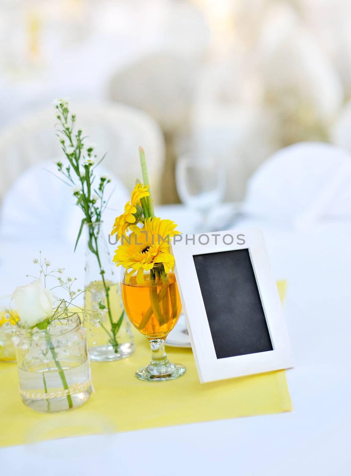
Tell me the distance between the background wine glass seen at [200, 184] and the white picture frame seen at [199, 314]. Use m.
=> 0.795 meters
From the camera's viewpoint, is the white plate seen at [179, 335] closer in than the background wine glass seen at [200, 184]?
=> yes
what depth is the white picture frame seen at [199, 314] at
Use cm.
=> 98.9 centimeters
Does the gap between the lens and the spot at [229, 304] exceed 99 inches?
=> no
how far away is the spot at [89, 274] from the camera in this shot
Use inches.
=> 43.3 inches
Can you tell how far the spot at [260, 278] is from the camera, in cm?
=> 103.3 centimeters
